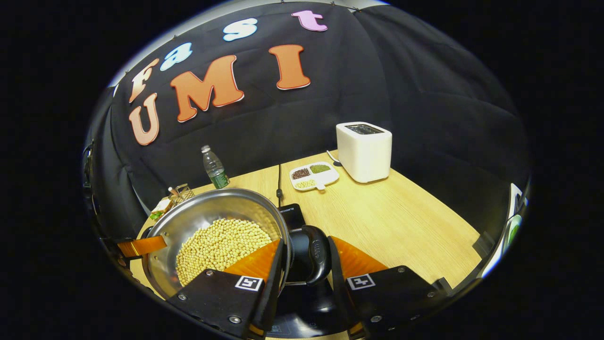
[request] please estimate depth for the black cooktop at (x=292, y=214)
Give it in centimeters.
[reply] 31.6 centimeters
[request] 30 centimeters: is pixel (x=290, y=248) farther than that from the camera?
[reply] no
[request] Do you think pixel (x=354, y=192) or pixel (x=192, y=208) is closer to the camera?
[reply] pixel (x=192, y=208)
